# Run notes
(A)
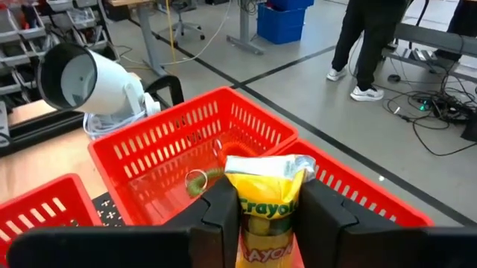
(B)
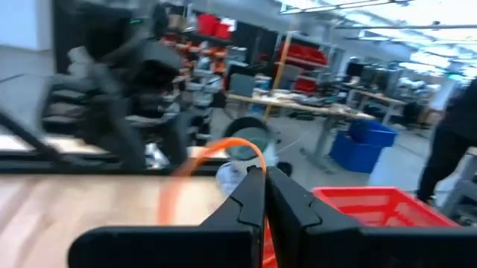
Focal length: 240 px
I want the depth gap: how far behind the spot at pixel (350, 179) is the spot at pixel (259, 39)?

1.334 m

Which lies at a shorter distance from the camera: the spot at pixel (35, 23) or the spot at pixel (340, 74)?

the spot at pixel (35, 23)

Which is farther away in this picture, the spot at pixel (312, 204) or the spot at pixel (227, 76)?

the spot at pixel (227, 76)

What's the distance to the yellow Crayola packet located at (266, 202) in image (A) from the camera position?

0.082 m

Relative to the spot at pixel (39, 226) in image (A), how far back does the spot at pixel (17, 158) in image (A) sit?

0.281 m

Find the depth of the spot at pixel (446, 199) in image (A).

1.368 m

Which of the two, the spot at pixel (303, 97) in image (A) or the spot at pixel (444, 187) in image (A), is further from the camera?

the spot at pixel (303, 97) in image (A)

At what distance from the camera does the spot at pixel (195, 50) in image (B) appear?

2.008 m

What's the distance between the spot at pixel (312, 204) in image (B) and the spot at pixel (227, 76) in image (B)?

2.162 m

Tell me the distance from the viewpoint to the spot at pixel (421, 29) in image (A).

2.013 m

